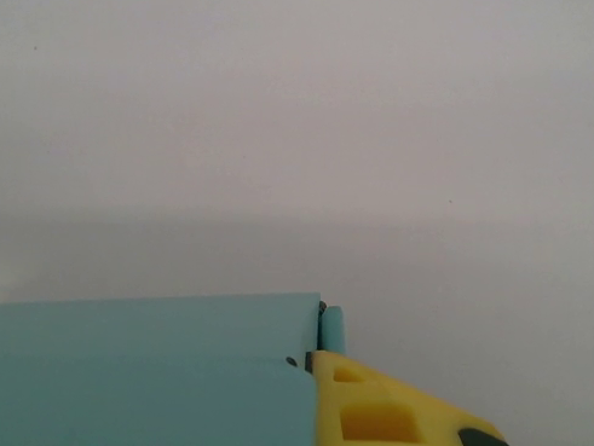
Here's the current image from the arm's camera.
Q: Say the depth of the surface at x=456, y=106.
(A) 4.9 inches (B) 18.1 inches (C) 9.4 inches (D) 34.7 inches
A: (C) 9.4 inches
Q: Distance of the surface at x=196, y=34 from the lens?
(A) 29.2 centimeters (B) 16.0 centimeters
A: (A) 29.2 centimeters
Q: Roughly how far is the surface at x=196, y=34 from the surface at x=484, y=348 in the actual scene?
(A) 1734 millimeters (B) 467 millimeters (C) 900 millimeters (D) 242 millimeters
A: (D) 242 millimeters
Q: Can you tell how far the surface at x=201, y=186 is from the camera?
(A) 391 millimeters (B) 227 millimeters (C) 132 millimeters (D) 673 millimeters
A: (B) 227 millimeters
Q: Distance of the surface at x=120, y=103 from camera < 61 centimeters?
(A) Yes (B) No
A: (A) Yes
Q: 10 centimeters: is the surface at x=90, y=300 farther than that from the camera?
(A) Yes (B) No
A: (A) Yes
